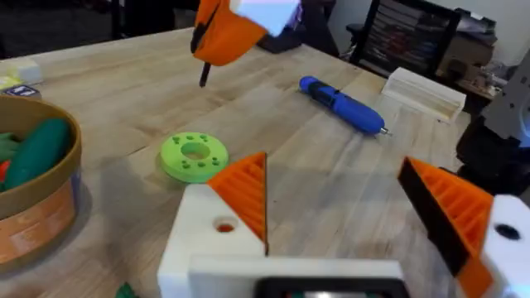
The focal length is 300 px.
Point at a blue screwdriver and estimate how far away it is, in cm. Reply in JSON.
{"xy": [352, 111], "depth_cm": 59.3}
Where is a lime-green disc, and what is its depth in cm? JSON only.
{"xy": [194, 153], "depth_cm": 42.2}
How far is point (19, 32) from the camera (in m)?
2.42
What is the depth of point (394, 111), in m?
0.72
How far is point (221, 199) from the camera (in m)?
0.12
